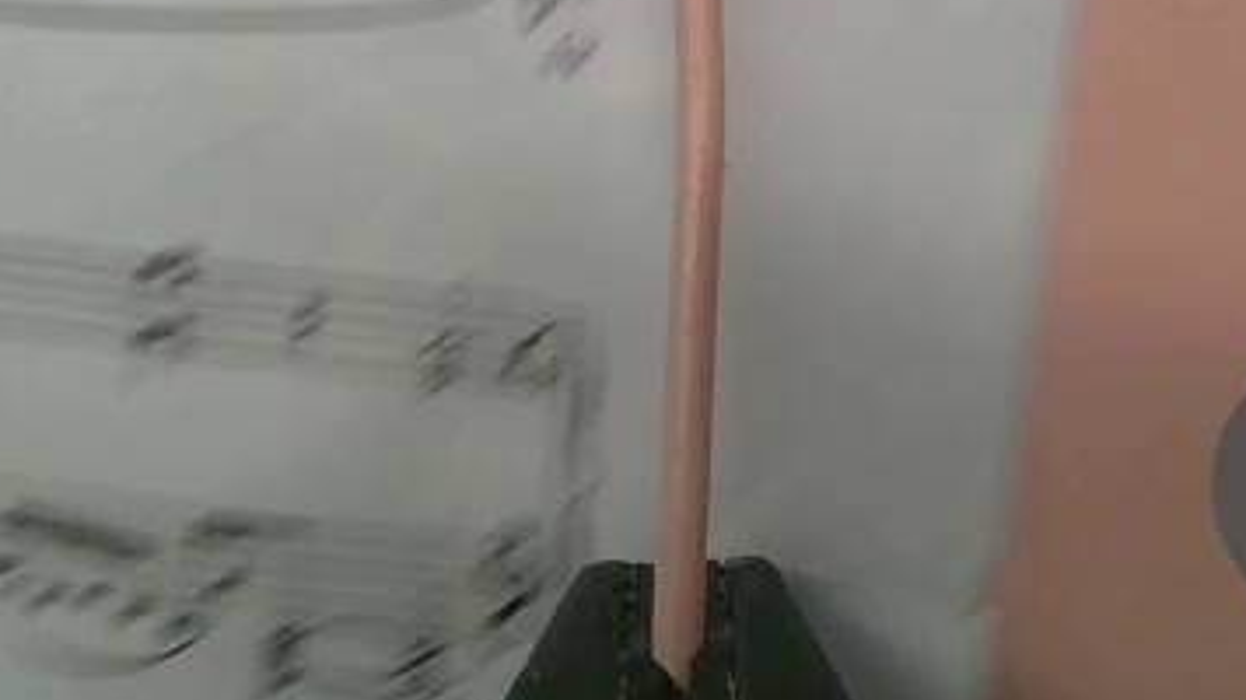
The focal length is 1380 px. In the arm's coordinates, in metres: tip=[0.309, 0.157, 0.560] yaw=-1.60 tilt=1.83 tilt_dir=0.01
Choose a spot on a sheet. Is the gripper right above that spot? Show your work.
Sheet: at (78, 208)
Where the gripper would land: (678, 637)
Offset right in the image ≈ -0.047 m
Offset up in the image ≈ 0.009 m
Image right, in the arm's axes = (cos(yaw), sin(yaw)) = (cos(-1.60), sin(-1.60)) = (-0.029, -1.000)
Image up, in the arm's axes = (-sin(yaw), cos(yaw)) = (1.000, -0.029)
Move = offset right × image right + offset up × image up = -0.047 × (-0.029, -1.000) + 0.009 × (1.000, -0.029) = (0.010, 0.047) m
Target = tip + move = (0.309, 0.157) + (0.010, 0.047) = (0.319, 0.204) m
Distance to move = √(0.010² + 0.047²) = 0.048 m
Lined up (within 0.02 m)? 0.048 ≥ 0.02, so no
